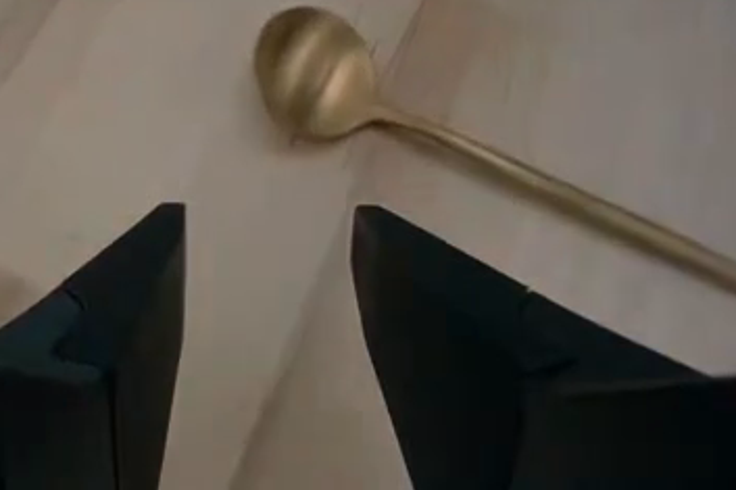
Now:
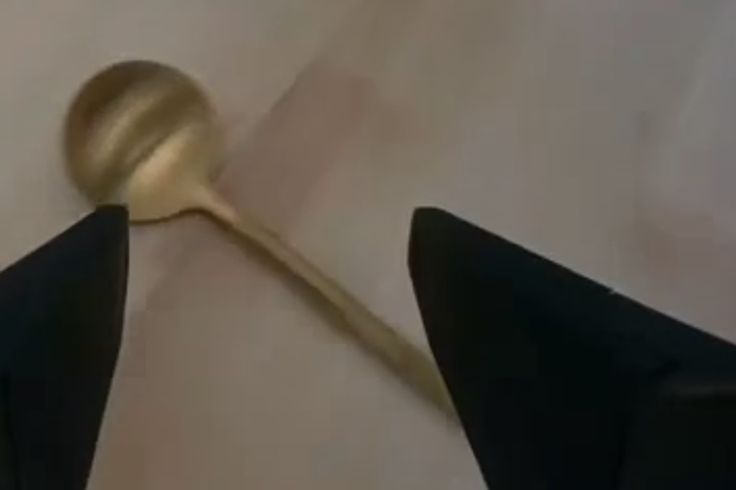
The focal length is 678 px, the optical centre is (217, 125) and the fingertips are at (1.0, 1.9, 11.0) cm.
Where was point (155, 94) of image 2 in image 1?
[318, 32]
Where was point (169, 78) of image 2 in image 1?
[323, 17]
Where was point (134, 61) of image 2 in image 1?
[291, 8]
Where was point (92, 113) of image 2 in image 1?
[278, 54]
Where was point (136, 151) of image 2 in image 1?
[318, 80]
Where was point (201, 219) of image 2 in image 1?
[375, 130]
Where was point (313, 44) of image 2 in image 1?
out of view
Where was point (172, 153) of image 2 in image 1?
[342, 77]
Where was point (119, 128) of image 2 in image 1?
[299, 63]
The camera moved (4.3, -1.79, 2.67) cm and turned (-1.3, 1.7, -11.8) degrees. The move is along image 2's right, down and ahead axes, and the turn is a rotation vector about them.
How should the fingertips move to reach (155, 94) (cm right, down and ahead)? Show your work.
Match in image 1: (318, 32)
Lens distortion: small
Without the rotation = (318, 32) rotated by (1.3, -1.7, 11.8) degrees = (316, 37)
Shift in x = 316 - 155 = 161 px
Pixels from centre = 316 - 217 = 99 px
Depth = (focal length × move right - pixels from centre × move ahead) / shift = (678 × 4.3 - 99 × 2.67) / 161 = (2915.4 - 264.33) / 161 = 2651.07 / 161 = 16.5 cm
Right of the camera = (x - centre x) × depth / focal length = (155 - 217) × 16.5 / 678 = -1.5 cm
Down from the camera = (y - centre y) × depth / focal length = (94 - 125) × 16.5 / 678 = -0.8 cm
Offset = (right, down, depth) - fingertips = (-1.5, -0.8, 16.5) - (1.0, 1.9, 11.0) = (-2.5, -2.7, 5.5) cm
If I closed now, would that point be between the fingertips? no
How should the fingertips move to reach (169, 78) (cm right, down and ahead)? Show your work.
Match in image 1: (323, 17)
Lens distortion: small
Without the rotation = (323, 17) rotated by (1.3, -1.7, 11.8) degrees = (324, 24)
Shift in x = 324 - 169 = 155 px
Pixels from centre = 324 - 217 = 107 px
Depth = (focal length × move right - pixels from centre × move ahead) / shift = (678 × 4.3 - 107 × 2.67) / 155 = (2915.4 - 285.69) / 155 = 2629.71 / 155 = 17.0 cm
Right of the camera = (x - centre x) × depth / focal length = (169 - 217) × 17.0 / 678 = -1.2 cm
Down from the camera = (y - centre y) × depth / focal length = (78 - 125) × 17.0 / 678 = -1.2 cm
Offset = (right, down, depth) - fingertips = (-1.2, -1.2, 17.0) - (1.0, 1.9, 11.0) = (-2.2, -3.1, 6.0) cm
If I closed now, would that point be between the fingertips? no
